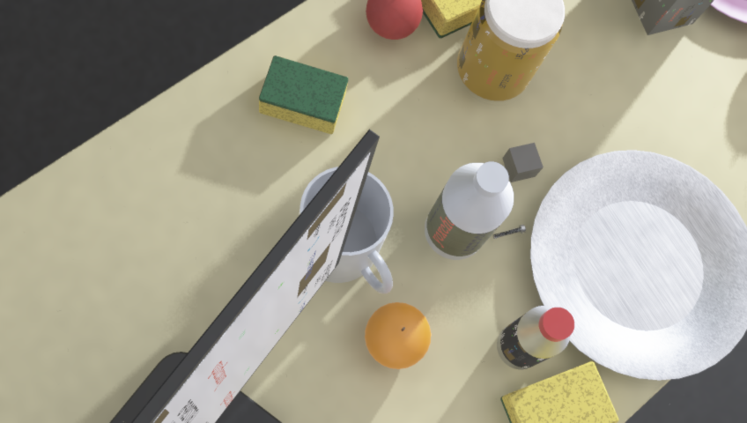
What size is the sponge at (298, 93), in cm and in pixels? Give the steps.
Real size ≈ 8.6 cm
Opposite edges: (264, 83), (341, 106)
Apparent size = √((341 − 264)² + (106 − 83)²) = 80 px
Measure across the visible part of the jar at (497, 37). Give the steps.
Real size ≈ 8.5 cm
Opposite edges: (470, 26), (543, 58)
Apparent size = √((543 − 470)² + (58 − 26)²) = 80 px
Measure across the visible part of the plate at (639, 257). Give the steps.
Real size ≈ 25.3 cm
Opposite edges: (639, 151), (639, 377)
Apparent size = 377 − 151 = 226 px
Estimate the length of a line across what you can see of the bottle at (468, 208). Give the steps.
Real size ≈ 6.3 cm
Opposite edges: (444, 188), (494, 230)
Apparent size = √((494 − 444)² + (230 − 188)²) = 65 px
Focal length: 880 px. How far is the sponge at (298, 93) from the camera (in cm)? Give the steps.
Depth = focal length × real size / apparent size = 880 × 8.6 / 80 = 94.6 cm
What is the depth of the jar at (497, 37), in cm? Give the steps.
Depth = focal length × real size / apparent size = 880 × 8.5 / 80 = 93.5 cm
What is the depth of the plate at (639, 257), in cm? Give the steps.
Depth = focal length × real size / apparent size = 880 × 25.3 / 226 = 98.5 cm
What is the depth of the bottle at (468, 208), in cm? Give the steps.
Depth = focal length × real size / apparent size = 880 × 6.3 / 65 = 85.3 cm
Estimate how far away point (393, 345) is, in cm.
85.1
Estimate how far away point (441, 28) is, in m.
1.01
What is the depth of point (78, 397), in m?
0.86
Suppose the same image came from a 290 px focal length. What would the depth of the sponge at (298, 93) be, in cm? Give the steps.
Depth = focal length × real size / apparent size = 290 × 8.6 / 80 = 31.2 cm
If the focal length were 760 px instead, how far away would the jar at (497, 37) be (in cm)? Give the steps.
Depth = focal length × real size / apparent size = 760 × 8.5 / 80 = 80.8 cm
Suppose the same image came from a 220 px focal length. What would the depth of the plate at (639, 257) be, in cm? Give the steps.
Depth = focal length × real size / apparent size = 220 × 25.3 / 226 = 24.6 cm
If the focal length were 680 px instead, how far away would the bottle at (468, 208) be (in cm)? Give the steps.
Depth = focal length × real size / apparent size = 680 × 6.3 / 65 = 65.9 cm
